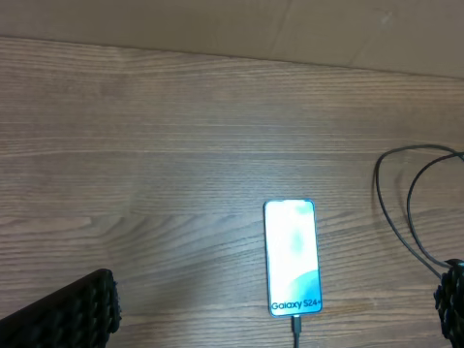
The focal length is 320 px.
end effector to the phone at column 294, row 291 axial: 25.0 cm
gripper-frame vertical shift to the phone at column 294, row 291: down by 26.4 cm
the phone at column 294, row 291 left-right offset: right by 3.6 cm
